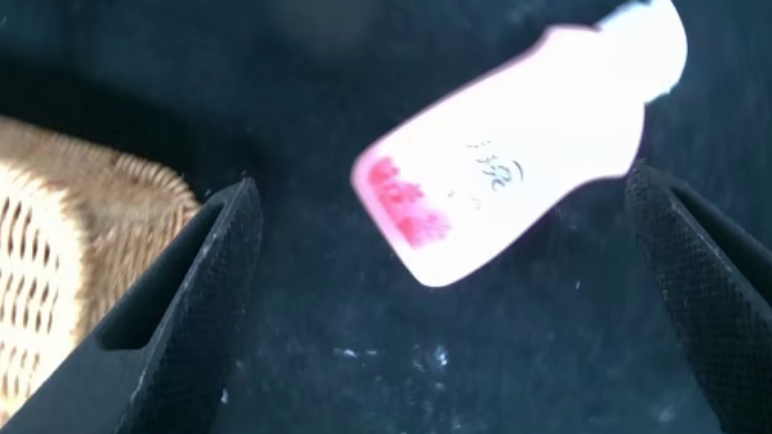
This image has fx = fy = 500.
Tell me the actual length of the pink squeeze bottle at (462, 177). (Unit: cm)

11.8 cm.

Before I do anything, I need to know how wide the pink squeeze bottle at (462, 177) is. (Unit: cm)

4.7 cm.

From where this photo was taken, how far away is the pink squeeze bottle at (462, 177), in cm?

15.9 cm.

